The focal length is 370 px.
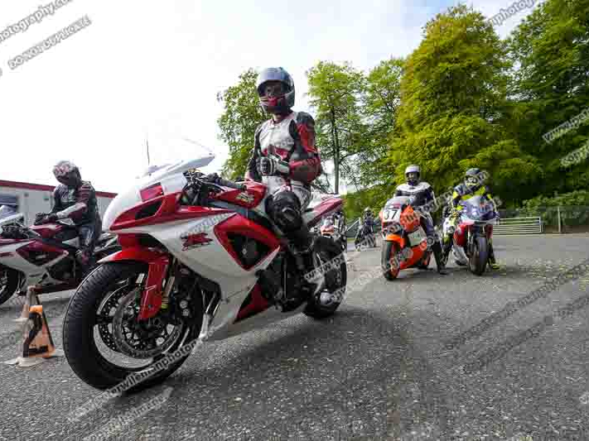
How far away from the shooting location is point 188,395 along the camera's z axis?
6.73 ft

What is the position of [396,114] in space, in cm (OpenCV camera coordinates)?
(764, -793, 2724)

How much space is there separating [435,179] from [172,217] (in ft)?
68.5

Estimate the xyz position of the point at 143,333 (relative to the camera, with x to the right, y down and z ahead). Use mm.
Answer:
(-843, 631, 2094)

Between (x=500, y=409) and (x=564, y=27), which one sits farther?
(x=564, y=27)

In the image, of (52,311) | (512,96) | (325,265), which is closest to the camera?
(325,265)

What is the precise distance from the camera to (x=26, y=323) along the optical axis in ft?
9.45

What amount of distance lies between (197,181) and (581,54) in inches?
1133

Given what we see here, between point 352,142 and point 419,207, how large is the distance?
23.1 metres

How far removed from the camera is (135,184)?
2.20 m

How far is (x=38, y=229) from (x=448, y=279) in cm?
607

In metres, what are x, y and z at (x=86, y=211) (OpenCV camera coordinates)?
(-3.17, -0.14, 5.75)

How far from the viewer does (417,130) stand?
72.9 feet

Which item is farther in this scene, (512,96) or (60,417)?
(512,96)

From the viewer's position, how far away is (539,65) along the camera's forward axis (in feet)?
78.6

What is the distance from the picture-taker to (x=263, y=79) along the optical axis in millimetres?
3266

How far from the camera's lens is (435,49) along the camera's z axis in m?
21.2

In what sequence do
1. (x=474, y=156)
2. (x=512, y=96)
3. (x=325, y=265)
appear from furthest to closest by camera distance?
(x=512, y=96) > (x=474, y=156) > (x=325, y=265)

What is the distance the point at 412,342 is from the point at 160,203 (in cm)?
202

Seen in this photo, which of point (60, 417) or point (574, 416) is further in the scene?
point (60, 417)

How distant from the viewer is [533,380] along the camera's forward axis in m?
1.96

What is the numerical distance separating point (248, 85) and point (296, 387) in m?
27.5

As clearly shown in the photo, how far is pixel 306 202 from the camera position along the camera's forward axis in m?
3.14
